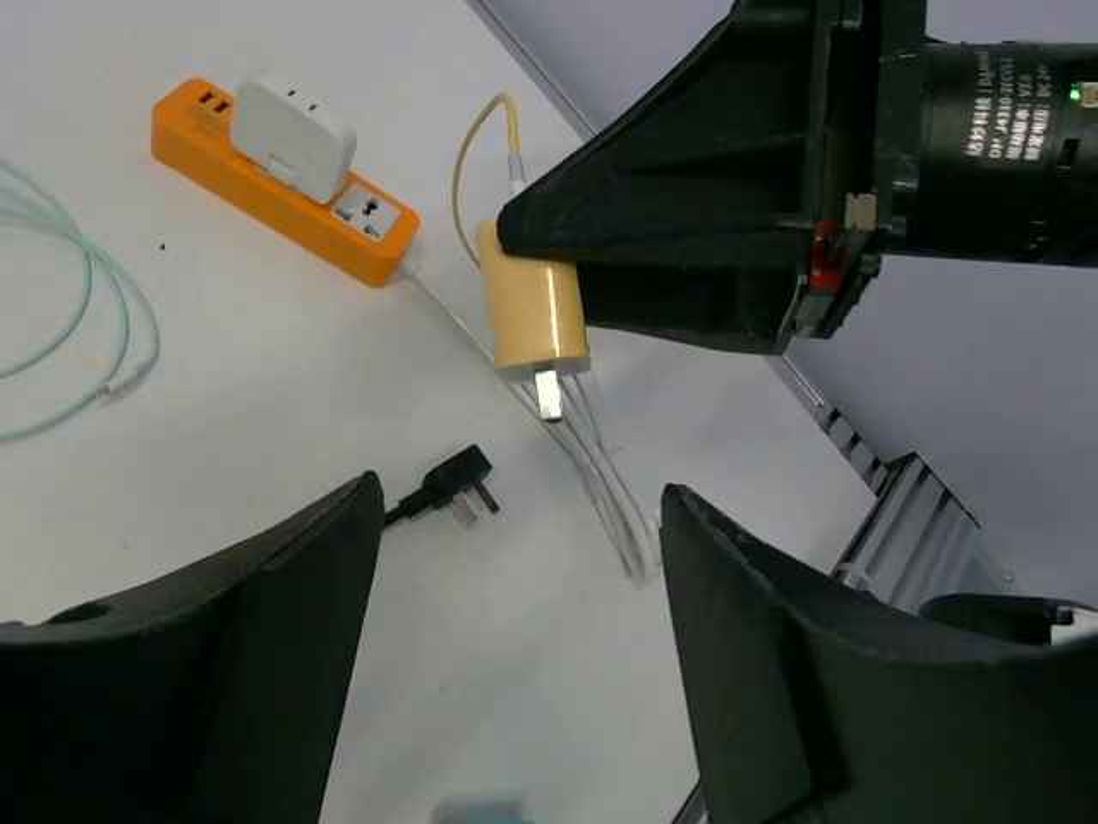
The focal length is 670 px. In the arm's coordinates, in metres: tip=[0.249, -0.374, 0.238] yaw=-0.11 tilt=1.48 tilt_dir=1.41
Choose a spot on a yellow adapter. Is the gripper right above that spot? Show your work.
Yellow adapter: at (536, 308)
Spot straight below the gripper: (312, 681)
Error right in the image ≈ 0.002 m
Error up in the image ≈ 0.057 m
Image right, in the arm's axes = (cos(yaw), sin(yaw)) = (cos(-0.11), sin(-0.11)) = (0.994, -0.110)
Image up, in the arm's axes = (-sin(yaw), cos(yaw)) = (0.110, 0.994)
Move = error right * image right + error up * image up = 0.002 * (0.994, -0.110) + 0.057 * (0.110, 0.994) = (0.008, 0.056) m
New position = tip + move = (0.249, -0.374) + (0.008, 0.056) = (0.257, -0.318) m
Length of the move = sqrt(0.008^2 + 0.056^2) = 0.057 m
Lined up (within 0.02 m)? 0.057 >= 0.02, so no
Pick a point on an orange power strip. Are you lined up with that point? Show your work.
Orange power strip: at (364, 230)
Spot straight below the gripper: (312, 681)
Error right in the image ≈ -0.028 m (as if seen from straight overhead; perspective puts the point's pixel right of the landing spot)
Error up in the image ≈ 0.248 m
Image right, in the arm's axes = (cos(yaw), sin(yaw)) = (cos(-0.11), sin(-0.11)) = (0.994, -0.110)
Image up, in the arm's axes = (-sin(yaw), cos(yaw)) = (0.110, 0.994)
Move = error right * image right + error up * image up = -0.028 * (0.994, -0.110) + 0.248 * (0.110, 0.994) = (-0.001, 0.250) m
New position = tip + move = (0.249, -0.374) + (-0.001, 0.250) = (0.248, -0.124) m
Length of the move = sqrt((-0.001)^2 + 0.250^2) = 0.250 m
Lined up (within 0.02 m)? 0.250 >= 0.02, so no
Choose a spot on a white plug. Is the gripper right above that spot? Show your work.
White plug: at (299, 138)
Spot straight below the gripper: (312, 681)
Error right in the image ≈ -0.076 m
Error up in the image ≈ 0.255 m
Image right, in the arm's axes = (cos(yaw), sin(yaw)) = (cos(-0.11), sin(-0.11)) = (0.994, -0.110)
Image up, in the arm's axes = (-sin(yaw), cos(yaw)) = (0.110, 0.994)
Move = error right * image right + error up * image up = -0.076 * (0.994, -0.110) + 0.255 * (0.110, 0.994) = (-0.047, 0.262) m
New position = tip + move = (0.249, -0.374) + (-0.047, 0.262) = (0.202, -0.112) m
Length of the move = sqrt((-0.047)^2 + 0.262^2) = 0.266 m
Lined up (within 0.02 m)? 0.266 >= 0.02, so no
